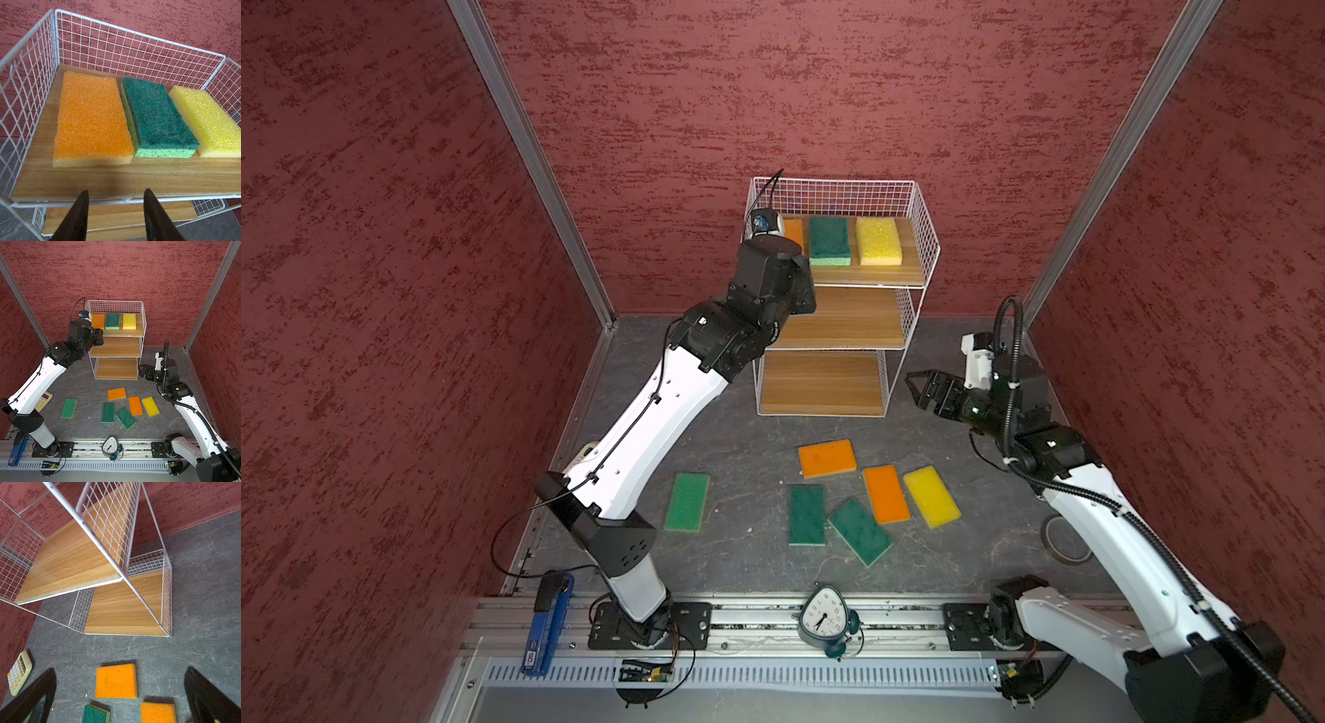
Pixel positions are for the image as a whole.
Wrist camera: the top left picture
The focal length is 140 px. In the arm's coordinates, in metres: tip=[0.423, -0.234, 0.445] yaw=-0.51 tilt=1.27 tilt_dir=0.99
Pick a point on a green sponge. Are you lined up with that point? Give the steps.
Green sponge: pixel (156, 116)
Spot straight below the gripper: (107, 209)
Offset right in the picture: about 0.050 m
Offset up in the picture: about 0.086 m
Picture right, in the arm's axes = (cos(yaw), sin(yaw)) = (cos(-0.51), sin(-0.51)) = (0.873, -0.488)
Picture up, in the arm's axes = (-sin(yaw), cos(yaw)) = (0.488, 0.873)
Move = offset right * picture right + offset up * picture up = 0.050 * (0.873, -0.488) + 0.086 * (0.488, 0.873) = (0.086, 0.051) m
New position = tip + move = (0.423, -0.234) + (0.086, 0.051) = (0.509, -0.183) m
Distance to move = sqrt(0.086^2 + 0.051^2) = 0.100 m
Lined up (within 0.02 m)? 0.100 >= 0.02, so no
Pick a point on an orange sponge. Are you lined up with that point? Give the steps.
Orange sponge: pixel (92, 121)
Spot straight below the gripper: (107, 209)
Offset right in the picture: about -0.023 m
Offset up in the picture: about 0.064 m
Picture right, in the arm's axes = (cos(yaw), sin(yaw)) = (cos(-0.51), sin(-0.51)) = (0.873, -0.488)
Picture up, in the arm's axes = (-sin(yaw), cos(yaw)) = (0.488, 0.873)
Move = offset right * picture right + offset up * picture up = -0.023 * (0.873, -0.488) + 0.064 * (0.488, 0.873) = (0.011, 0.067) m
New position = tip + move = (0.423, -0.234) + (0.011, 0.067) = (0.434, -0.167) m
Distance to move = sqrt(0.011^2 + 0.067^2) = 0.068 m
Lined up (within 0.02 m)? 0.068 >= 0.02, so no
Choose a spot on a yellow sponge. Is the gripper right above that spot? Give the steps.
Yellow sponge: pixel (210, 123)
Spot straight below the gripper: (107, 209)
Offset right in the picture: about 0.128 m
Offset up in the picture: about 0.092 m
Picture right, in the arm's axes = (cos(yaw), sin(yaw)) = (cos(-0.51), sin(-0.51)) = (0.873, -0.488)
Picture up, in the arm's axes = (-sin(yaw), cos(yaw)) = (0.488, 0.873)
Move = offset right * picture right + offset up * picture up = 0.128 * (0.873, -0.488) + 0.092 * (0.488, 0.873) = (0.157, 0.018) m
New position = tip + move = (0.423, -0.234) + (0.157, 0.018) = (0.580, -0.216) m
Distance to move = sqrt(0.157^2 + 0.018^2) = 0.158 m
Lined up (within 0.02 m)? 0.158 >= 0.02, so no
